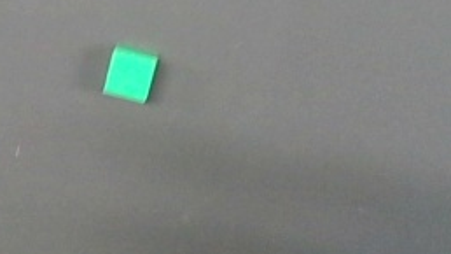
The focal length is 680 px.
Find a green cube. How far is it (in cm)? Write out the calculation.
Pixel: (130, 74)
Endpoints: (125, 98), (137, 49)
Size in the image = √((137 − 125)² + (98 − 49)²) = 50 px
Physical size ≈ 4.1 cm
Depth = focal length × physical size ÷ size in the image = 680 × 4.1 ÷ 50 = 55.8 cm
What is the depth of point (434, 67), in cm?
57.5
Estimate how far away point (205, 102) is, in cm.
58.4
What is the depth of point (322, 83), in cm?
57.9
